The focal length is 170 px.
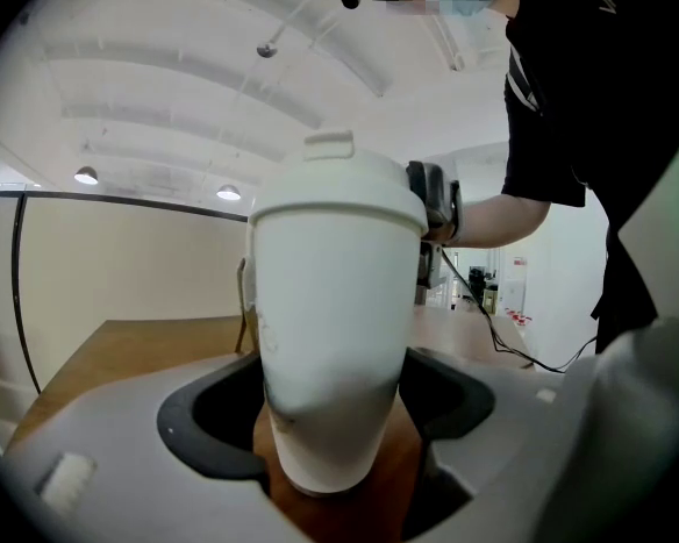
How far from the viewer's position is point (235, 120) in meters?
2.455

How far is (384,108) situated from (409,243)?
3251 mm

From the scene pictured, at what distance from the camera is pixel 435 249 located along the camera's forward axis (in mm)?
164

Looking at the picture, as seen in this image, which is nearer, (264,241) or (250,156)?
(264,241)

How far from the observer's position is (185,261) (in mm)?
336

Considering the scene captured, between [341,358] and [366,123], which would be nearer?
[341,358]

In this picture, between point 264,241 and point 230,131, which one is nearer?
point 264,241

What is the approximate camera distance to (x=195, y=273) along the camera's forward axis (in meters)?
0.356

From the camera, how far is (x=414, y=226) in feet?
0.205

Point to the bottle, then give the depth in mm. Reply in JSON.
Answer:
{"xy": [334, 355], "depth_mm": 57}

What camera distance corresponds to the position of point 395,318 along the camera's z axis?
0.210 feet

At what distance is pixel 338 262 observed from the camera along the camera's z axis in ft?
0.174

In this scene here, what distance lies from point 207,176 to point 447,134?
548.4cm

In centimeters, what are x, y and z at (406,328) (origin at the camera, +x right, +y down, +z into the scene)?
(2.9, 2.5, 7.1)

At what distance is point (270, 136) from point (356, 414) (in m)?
4.526

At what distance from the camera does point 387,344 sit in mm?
64

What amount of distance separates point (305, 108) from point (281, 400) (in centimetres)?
398.8

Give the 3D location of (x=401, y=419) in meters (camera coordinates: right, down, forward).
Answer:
(0.064, 0.153, 0.145)
